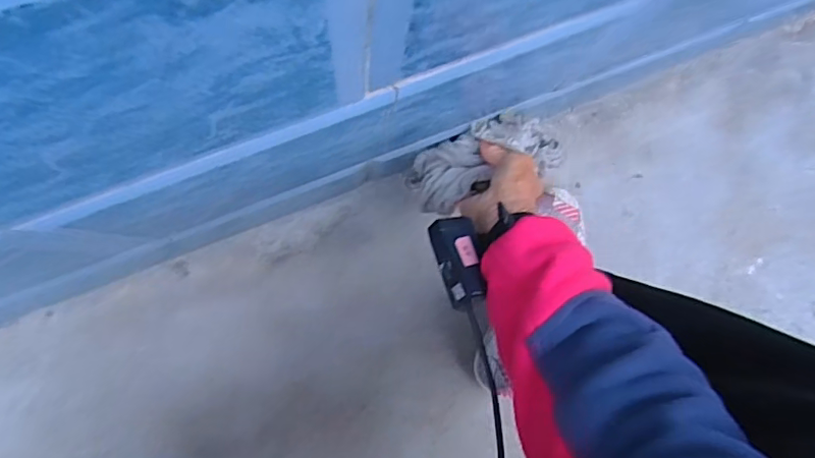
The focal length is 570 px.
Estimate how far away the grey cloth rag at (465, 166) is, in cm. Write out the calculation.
Endpoints: (414, 188), (546, 131)
Real span: about 13.8 cm
Span in pixels = sqrt((546 - 414)^2 + (188 - 131)^2) = 144 px
Depth = focal length * real span / span in pixels = 570 * 13.8 / 144 = 54.6 cm
